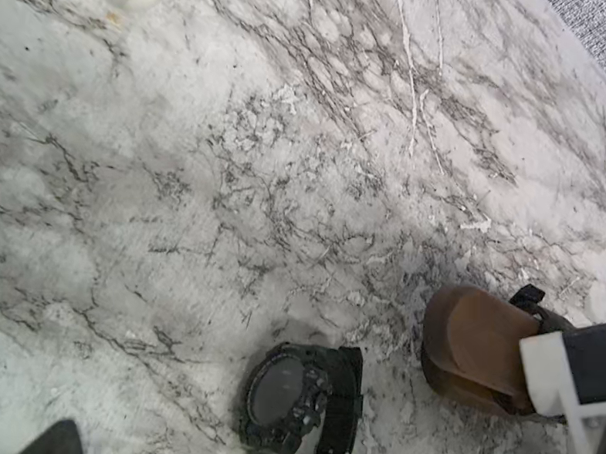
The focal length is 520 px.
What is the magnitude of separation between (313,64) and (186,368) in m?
0.222

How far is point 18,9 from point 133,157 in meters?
0.096

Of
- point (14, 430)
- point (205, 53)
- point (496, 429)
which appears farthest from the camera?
point (496, 429)

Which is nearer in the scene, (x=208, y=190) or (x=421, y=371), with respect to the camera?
(x=208, y=190)

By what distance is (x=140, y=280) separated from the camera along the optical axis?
0.940 ft

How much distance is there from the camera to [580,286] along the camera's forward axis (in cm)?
54.0

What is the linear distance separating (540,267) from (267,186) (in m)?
0.309

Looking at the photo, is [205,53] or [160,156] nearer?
[160,156]

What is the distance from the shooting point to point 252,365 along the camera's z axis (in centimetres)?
31.4

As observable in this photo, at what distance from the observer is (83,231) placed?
27.5 centimetres

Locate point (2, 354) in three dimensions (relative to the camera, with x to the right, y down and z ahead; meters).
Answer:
(-0.133, 0.051, 0.247)

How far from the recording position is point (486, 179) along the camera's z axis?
486 millimetres

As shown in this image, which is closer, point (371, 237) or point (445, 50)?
point (371, 237)

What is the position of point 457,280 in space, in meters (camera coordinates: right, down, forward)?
(0.129, 0.039, 0.432)

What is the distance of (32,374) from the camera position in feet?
0.827

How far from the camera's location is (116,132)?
0.294 metres

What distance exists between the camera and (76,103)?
284 millimetres

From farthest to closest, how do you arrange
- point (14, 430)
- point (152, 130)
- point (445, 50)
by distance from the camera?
point (445, 50), point (152, 130), point (14, 430)

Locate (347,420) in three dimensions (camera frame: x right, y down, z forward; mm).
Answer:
(26, 100, 307)

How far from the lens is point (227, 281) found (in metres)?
0.315

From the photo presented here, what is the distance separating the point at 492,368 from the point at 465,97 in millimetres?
269

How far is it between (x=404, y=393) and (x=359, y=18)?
0.927ft

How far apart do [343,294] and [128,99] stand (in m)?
0.182
